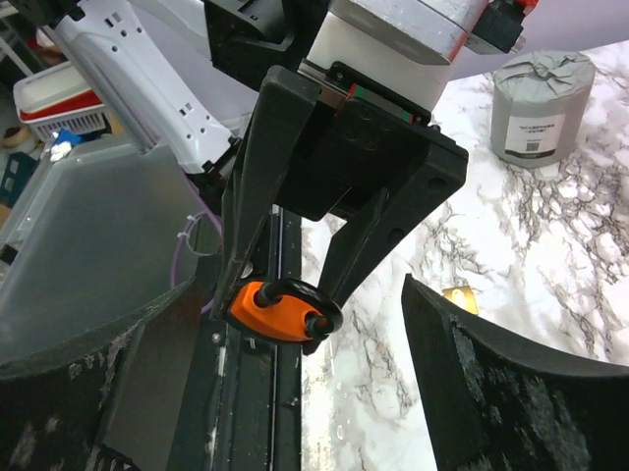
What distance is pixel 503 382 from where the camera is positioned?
0.07 metres

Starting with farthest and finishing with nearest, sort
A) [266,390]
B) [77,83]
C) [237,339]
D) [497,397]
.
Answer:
1. [77,83]
2. [237,339]
3. [266,390]
4. [497,397]

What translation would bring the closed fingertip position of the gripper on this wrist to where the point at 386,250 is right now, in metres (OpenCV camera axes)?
(0.040, -0.013, 0.040)

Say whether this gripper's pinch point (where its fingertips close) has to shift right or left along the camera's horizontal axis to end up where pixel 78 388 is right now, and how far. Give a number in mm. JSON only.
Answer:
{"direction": "left", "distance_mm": 38}

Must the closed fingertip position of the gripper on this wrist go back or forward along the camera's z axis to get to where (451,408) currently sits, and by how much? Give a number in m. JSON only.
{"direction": "back", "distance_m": 0.054}

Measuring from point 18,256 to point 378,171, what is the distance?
30.52 inches

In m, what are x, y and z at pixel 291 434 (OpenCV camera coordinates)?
(-0.027, 0.210, 0.409)

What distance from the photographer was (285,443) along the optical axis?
40.5cm

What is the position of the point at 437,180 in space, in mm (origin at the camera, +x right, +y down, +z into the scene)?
(51, -25, 164)

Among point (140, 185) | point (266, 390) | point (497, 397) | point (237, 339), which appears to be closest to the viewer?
point (497, 397)

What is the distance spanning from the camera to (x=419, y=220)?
0.18 meters

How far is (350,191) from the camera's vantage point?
223 millimetres

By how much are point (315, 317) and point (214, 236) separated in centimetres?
44.5

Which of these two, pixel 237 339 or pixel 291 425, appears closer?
pixel 291 425

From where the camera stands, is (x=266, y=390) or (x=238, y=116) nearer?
(x=266, y=390)

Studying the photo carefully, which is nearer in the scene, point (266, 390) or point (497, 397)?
point (497, 397)

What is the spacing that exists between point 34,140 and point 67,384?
9.416 ft

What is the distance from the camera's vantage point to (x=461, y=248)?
0.48 metres

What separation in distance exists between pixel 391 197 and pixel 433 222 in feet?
1.19

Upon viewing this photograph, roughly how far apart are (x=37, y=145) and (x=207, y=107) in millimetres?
2129

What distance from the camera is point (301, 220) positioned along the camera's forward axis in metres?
0.58

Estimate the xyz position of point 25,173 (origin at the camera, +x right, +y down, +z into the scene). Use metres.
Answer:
(-1.588, -0.351, 2.074)

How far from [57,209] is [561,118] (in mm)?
864

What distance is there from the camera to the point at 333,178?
0.20m

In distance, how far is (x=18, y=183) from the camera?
6.645 ft

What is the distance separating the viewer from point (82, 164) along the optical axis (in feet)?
2.73

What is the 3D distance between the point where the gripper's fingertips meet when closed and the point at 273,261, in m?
0.41
